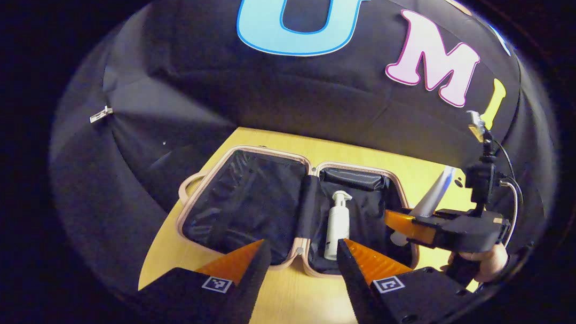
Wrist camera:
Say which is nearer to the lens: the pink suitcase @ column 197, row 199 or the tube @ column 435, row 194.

the tube

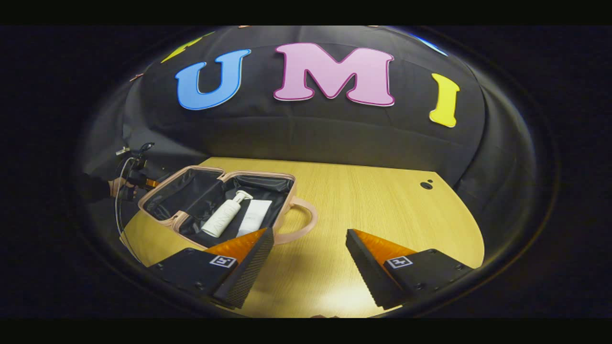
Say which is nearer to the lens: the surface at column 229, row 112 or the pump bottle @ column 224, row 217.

the pump bottle @ column 224, row 217

